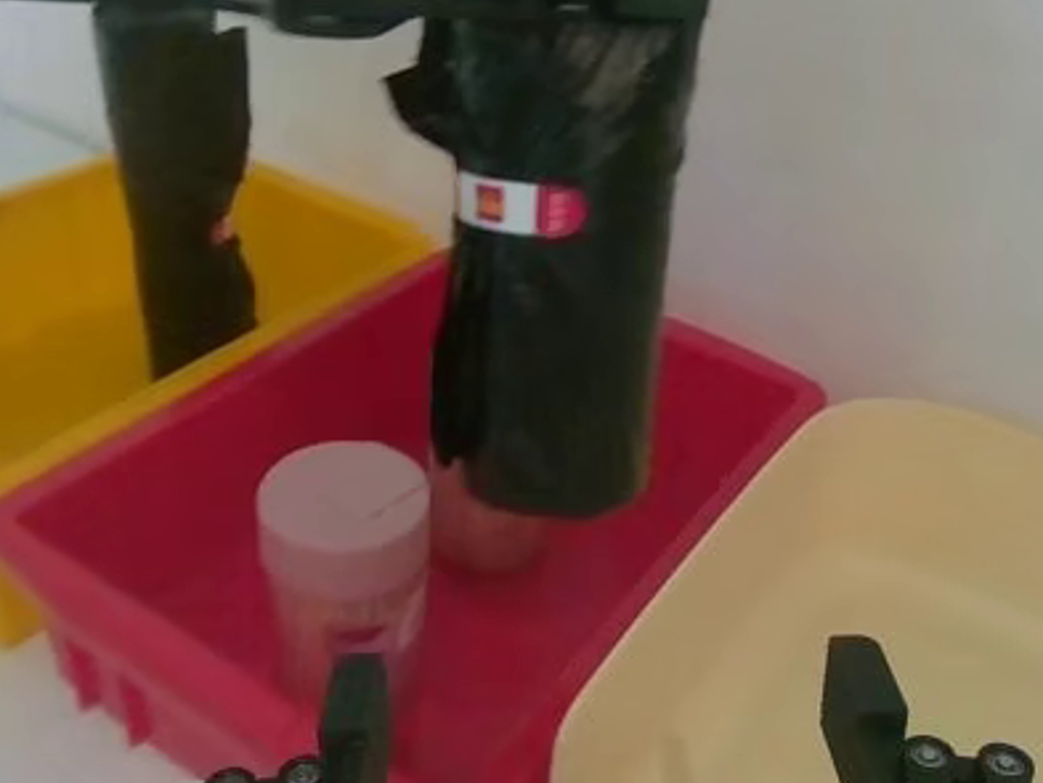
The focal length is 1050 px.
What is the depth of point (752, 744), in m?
0.349
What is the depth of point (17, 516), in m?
0.300
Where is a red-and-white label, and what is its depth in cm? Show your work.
Position in the image: (513, 208)
Opposite edges: (456, 199), (585, 218)
Apparent size = √((585 - 456)² + (218 - 199)²) = 130 px
True size ≈ 3.0 cm
Distance = focal length · true size / apparent size = 1050 · 3.0 / 130 = 24.2 cm
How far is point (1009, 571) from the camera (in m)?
0.400
